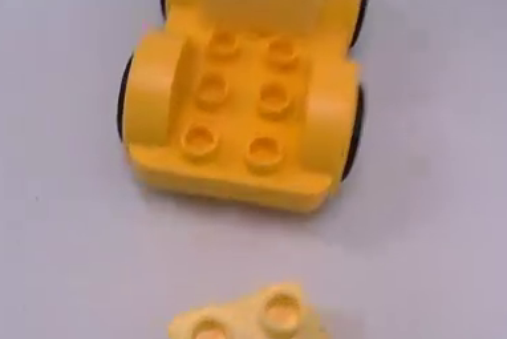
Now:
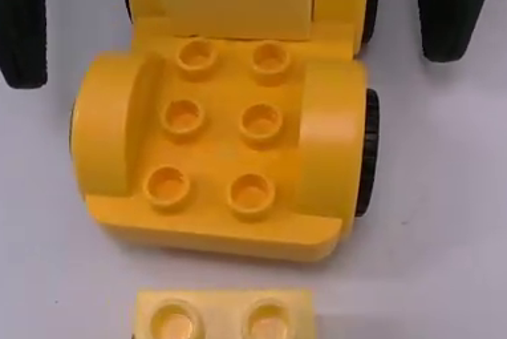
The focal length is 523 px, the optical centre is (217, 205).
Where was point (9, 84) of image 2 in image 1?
moved
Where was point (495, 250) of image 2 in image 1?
[422, 136]
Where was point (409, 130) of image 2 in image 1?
[385, 50]
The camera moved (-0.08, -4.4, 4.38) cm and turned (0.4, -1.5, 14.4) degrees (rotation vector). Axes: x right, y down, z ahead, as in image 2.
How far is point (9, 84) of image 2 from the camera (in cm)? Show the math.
In image 1: it moved, so can't triangulate
Estimated depth: about 11.6 cm
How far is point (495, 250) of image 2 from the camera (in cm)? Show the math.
In image 1: (422, 136)
Lens distortion: small
Corrected for the turn = (422, 136) rotated by (-0.4, 1.5, -14.4) degrees = (414, 88)
Parallax in y = 88 - 250 = -162 px
Pixels from centre = 88 - 205 = -117 px
Depth = (focal length * move down - pixels from centre * move ahead) / parallax = (523 * (-4.4) - (-117) * 4.38) / (-162) = (-2301.2 - (-512.46)) / (-162) = -1788.74 / (-162) = 11.0 cm
